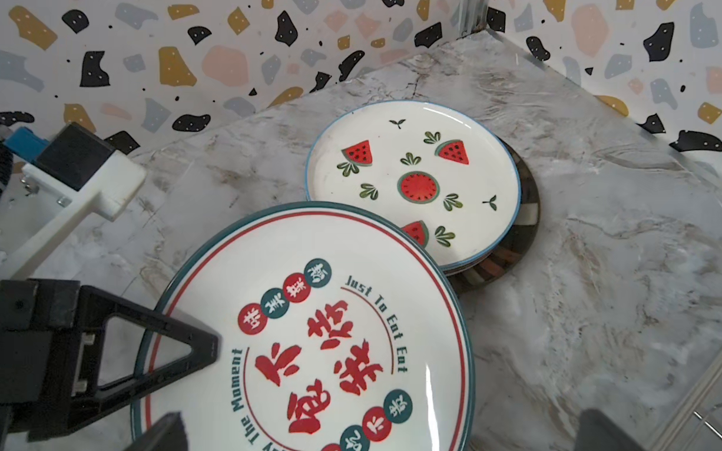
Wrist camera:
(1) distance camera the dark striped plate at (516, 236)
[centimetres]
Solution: That's 35.2 cm.
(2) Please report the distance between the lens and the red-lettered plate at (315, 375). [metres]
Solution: It's roughly 0.249 m from the lens.
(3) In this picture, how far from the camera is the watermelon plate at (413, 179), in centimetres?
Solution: Approximately 38.7 cm.
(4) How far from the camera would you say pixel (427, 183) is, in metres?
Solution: 0.384 m, roughly.
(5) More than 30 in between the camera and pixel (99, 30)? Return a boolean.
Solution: False
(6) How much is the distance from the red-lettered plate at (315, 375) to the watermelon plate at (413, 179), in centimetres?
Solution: approx 20.4 cm
